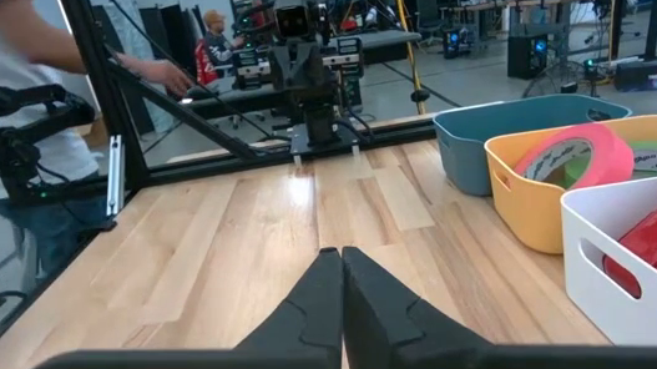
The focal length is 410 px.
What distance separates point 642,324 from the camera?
0.251 meters

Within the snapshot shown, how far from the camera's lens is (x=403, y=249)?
43.3cm

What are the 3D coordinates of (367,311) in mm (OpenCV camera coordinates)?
(7, 24, 77)

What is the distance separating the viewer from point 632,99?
11.099 feet

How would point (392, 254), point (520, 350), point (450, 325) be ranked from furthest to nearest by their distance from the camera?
point (392, 254) → point (450, 325) → point (520, 350)

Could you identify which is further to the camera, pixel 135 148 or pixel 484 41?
pixel 484 41

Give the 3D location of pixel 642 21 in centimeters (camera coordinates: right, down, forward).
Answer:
(271.7, -140.7, 368.3)

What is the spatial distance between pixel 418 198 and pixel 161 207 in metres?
0.409

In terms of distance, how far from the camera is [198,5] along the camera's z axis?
11.775 feet

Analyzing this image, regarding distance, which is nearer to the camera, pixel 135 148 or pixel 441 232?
pixel 441 232

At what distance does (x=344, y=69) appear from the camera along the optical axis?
0.576 metres

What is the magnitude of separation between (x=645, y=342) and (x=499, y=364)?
288 mm

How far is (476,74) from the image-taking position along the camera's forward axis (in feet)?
13.553

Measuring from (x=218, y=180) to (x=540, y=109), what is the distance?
52.8cm

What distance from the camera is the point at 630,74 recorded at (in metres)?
3.507

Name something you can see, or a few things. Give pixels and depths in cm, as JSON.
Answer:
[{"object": "pink tape", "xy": [609, 152], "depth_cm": 36.3}]

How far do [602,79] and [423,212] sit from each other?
3.888 meters

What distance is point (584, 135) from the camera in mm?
407
